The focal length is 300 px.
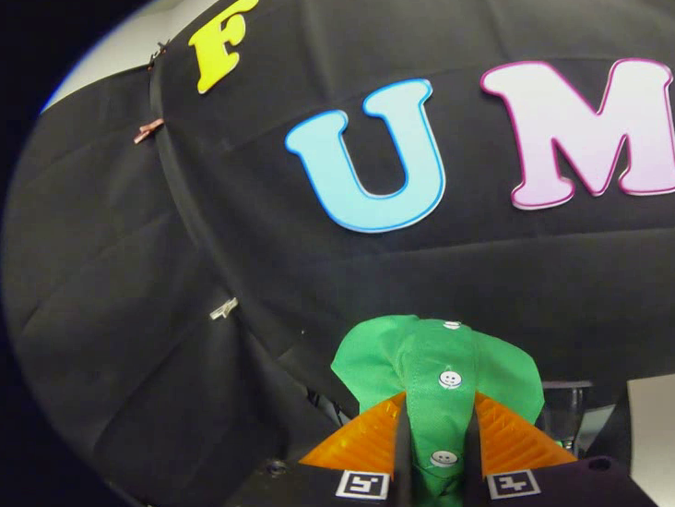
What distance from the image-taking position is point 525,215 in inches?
18.39

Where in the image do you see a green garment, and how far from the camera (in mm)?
(434, 371), 111 mm

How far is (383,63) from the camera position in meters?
0.45

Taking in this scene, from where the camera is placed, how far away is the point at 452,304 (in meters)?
0.65

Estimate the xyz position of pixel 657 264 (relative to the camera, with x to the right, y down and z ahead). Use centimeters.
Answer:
(62.4, 1.2, 35.0)

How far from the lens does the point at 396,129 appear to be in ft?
1.65

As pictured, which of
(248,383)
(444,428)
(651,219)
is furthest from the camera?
(248,383)

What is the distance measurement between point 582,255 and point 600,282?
9.2cm

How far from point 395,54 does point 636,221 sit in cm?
57.6

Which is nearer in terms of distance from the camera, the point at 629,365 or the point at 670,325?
the point at 670,325

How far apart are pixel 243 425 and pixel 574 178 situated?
4.237 feet

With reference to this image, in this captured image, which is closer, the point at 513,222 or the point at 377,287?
the point at 513,222

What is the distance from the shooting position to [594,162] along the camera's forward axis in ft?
1.15

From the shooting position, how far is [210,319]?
0.94 m

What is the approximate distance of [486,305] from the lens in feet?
1.99

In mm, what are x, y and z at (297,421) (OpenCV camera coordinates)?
(-236, 793, 1109)

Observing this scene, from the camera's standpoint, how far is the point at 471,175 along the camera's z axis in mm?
480

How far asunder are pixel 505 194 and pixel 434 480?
522 millimetres
